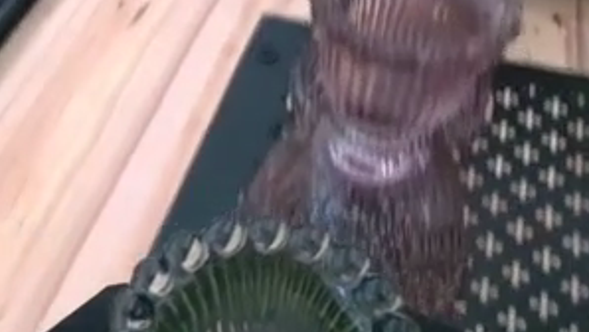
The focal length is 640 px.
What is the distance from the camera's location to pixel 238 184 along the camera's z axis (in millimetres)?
208

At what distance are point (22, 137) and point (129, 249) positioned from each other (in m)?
0.115

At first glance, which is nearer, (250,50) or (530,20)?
(250,50)

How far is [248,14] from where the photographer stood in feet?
1.595

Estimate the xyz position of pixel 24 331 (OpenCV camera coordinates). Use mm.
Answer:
(-140, 86, 310)

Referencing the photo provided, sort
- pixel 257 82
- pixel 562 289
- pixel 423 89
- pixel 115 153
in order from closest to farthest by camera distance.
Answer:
1. pixel 423 89
2. pixel 562 289
3. pixel 257 82
4. pixel 115 153

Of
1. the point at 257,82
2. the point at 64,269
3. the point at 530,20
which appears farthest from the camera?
the point at 530,20

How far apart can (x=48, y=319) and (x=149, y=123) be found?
0.146 m

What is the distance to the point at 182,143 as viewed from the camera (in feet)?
1.314

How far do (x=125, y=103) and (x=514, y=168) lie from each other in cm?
26.5

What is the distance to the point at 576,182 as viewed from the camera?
234 millimetres

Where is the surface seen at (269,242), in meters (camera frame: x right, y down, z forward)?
(-0.004, 0.012, 0.100)

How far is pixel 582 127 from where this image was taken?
246 mm

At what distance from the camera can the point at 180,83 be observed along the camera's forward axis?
0.433 m

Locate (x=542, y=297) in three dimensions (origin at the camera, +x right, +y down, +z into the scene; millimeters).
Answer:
(74, 40, 207)

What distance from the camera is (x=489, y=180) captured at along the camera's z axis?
0.231 metres

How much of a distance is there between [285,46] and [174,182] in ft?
0.497

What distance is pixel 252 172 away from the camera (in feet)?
0.694

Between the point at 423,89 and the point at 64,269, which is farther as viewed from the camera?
the point at 64,269

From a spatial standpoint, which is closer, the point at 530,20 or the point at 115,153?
the point at 115,153

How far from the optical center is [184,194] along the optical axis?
0.205 metres

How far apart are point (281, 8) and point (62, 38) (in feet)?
0.540
